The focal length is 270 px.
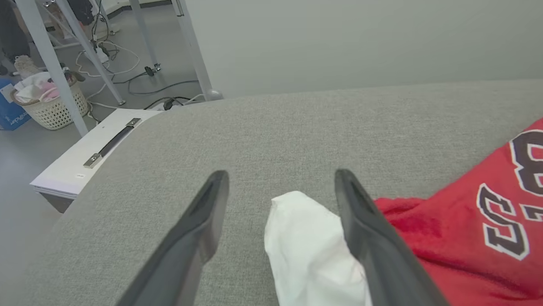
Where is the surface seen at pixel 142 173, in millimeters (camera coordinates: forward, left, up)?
(312, 149, -24)

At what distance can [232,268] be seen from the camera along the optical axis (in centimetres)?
20.3

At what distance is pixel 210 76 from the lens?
66.4 centimetres

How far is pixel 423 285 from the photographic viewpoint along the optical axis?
0.06 m

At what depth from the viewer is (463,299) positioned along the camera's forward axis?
0.15 metres

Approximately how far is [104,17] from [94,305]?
7.957 feet

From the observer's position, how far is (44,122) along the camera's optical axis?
1113 mm

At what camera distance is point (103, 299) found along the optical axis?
7.97 inches

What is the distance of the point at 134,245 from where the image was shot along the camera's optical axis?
0.24m

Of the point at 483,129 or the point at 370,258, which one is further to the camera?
the point at 483,129

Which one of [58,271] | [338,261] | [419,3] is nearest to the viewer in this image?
[338,261]

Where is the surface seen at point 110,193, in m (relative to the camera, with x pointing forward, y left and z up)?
(0.299, 0.180, -0.045)

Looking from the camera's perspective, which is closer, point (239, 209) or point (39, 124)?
point (239, 209)

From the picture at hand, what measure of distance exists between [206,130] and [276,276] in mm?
237

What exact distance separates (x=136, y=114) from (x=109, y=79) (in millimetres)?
522

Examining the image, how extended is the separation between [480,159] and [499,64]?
1.427ft

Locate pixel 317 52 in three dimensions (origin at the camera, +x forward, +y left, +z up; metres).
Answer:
(0.581, -0.099, 0.213)

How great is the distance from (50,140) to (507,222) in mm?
1436

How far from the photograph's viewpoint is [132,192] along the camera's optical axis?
11.44 inches

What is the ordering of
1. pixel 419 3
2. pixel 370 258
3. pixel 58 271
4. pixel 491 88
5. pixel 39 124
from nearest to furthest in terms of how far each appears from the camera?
pixel 370 258, pixel 58 271, pixel 491 88, pixel 419 3, pixel 39 124

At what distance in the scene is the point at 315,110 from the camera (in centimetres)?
35.2

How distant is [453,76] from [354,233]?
627 mm

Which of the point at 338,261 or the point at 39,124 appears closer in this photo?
the point at 338,261
